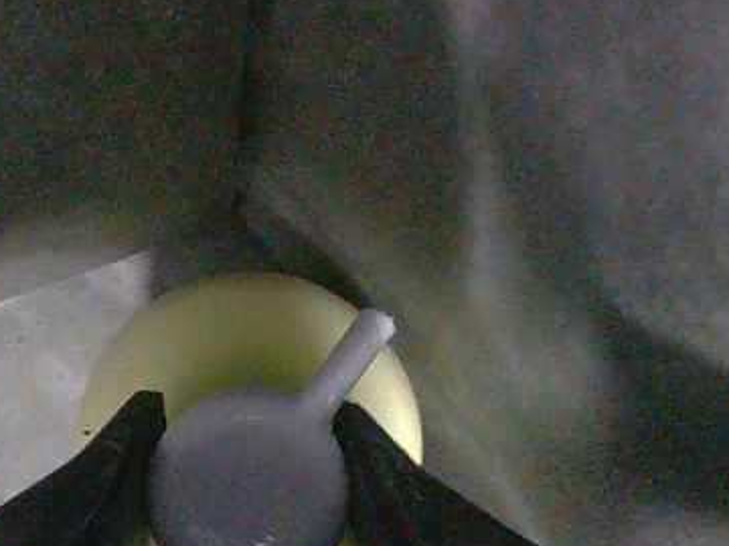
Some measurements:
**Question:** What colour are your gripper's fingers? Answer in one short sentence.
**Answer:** The gripper's fingers are black.

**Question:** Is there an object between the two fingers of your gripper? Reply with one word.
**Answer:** Yes

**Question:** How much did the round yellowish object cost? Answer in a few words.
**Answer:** Can't tell from the photo.

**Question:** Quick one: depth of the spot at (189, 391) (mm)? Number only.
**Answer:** 147

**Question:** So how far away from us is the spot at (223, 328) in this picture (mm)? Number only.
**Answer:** 152

